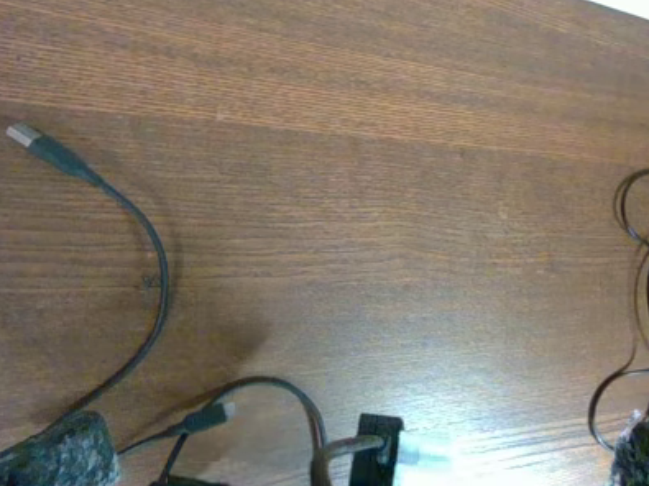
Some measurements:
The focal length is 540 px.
Who is nearer to the camera, the spot at <291, 426> or the spot at <621, 207>?
The spot at <291, 426>.
is the spot at <309, 201> closer than 710 millimetres to the camera
Write 1 for yes and 0 for no.
1
how far away is the spot at <30, 181> from the camera in this shot
Approx. 309 millimetres.
For this image, determine the depth of the spot at <299, 219>.
Approx. 369 millimetres.
How much distance separates the camera from the spot at <227, 212>?
Approx. 350 millimetres.
depth from camera for the spot at <240, 18>
Approx. 354 millimetres.
